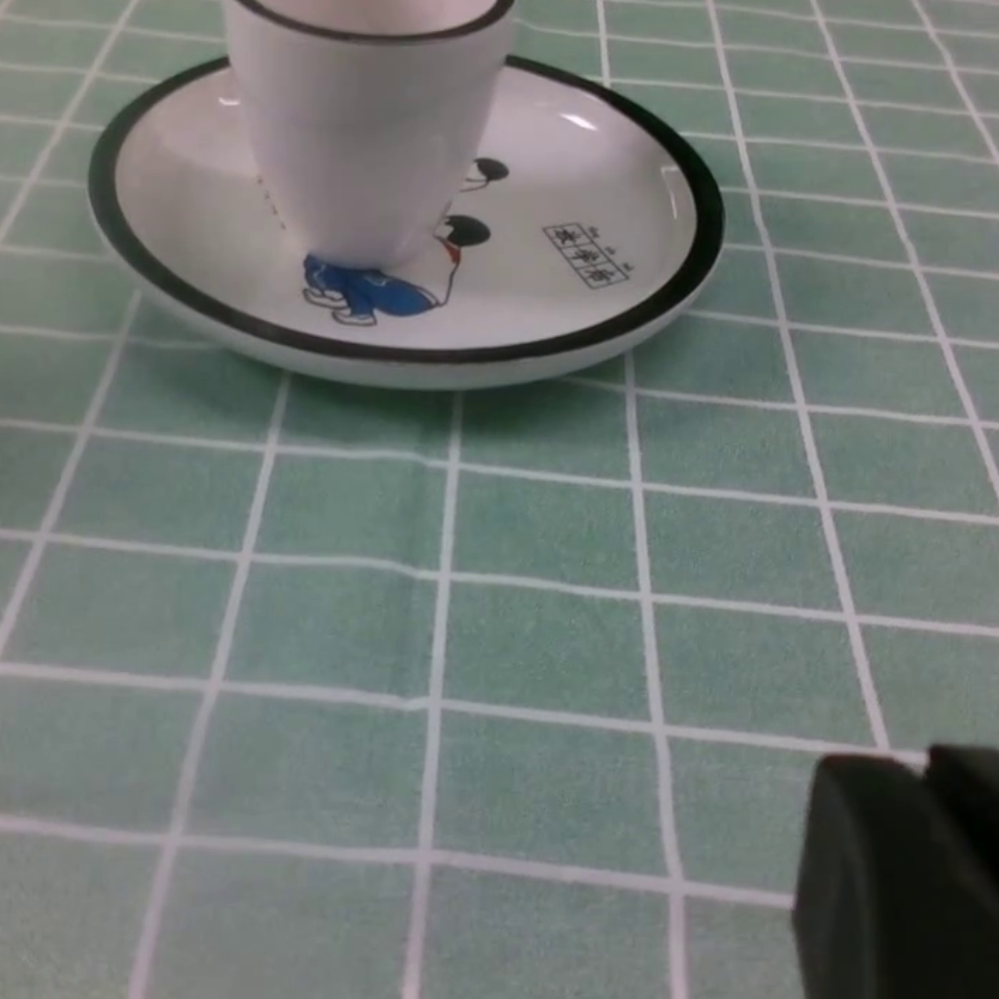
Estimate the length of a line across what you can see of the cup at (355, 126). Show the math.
True size ≈ 6.6 cm
Opposite edges: (245, 126), (485, 126)
Size in pixels = 485 - 245 = 240 px
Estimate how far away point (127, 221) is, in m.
0.36
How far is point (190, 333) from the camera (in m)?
0.36
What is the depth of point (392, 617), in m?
0.29
